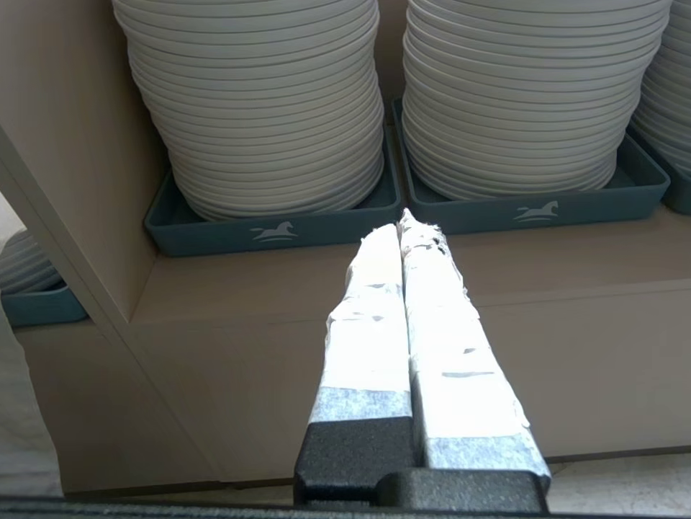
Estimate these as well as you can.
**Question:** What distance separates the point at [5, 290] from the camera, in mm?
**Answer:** ~394mm

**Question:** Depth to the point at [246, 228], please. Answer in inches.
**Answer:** ~17.3in

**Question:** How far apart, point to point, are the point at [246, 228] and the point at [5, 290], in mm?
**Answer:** ~205mm

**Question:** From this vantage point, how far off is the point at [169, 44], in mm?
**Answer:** ~350mm

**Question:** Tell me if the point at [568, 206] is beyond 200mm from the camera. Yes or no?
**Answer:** yes

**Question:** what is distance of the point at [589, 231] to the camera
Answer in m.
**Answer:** ~0.432m

